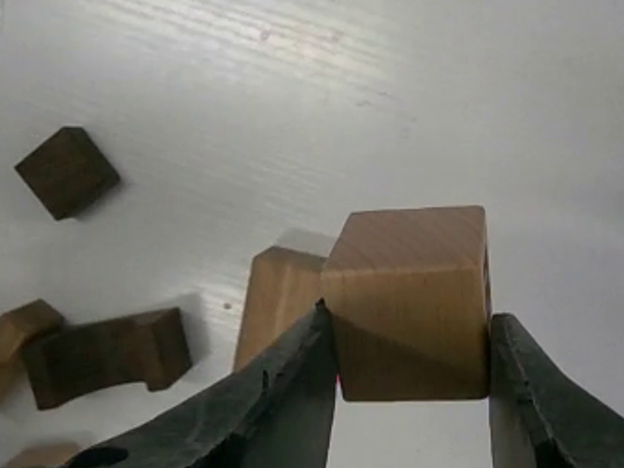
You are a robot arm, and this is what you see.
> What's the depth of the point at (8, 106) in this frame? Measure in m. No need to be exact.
0.35 meters.
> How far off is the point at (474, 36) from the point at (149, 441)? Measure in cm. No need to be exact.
Roughly 26 centimeters.
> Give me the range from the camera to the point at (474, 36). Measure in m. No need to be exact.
Looks like 0.31 meters.
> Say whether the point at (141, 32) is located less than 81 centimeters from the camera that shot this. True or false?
true
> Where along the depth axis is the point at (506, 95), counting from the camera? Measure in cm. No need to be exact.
Approximately 31 centimeters.
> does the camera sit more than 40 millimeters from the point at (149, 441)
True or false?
true
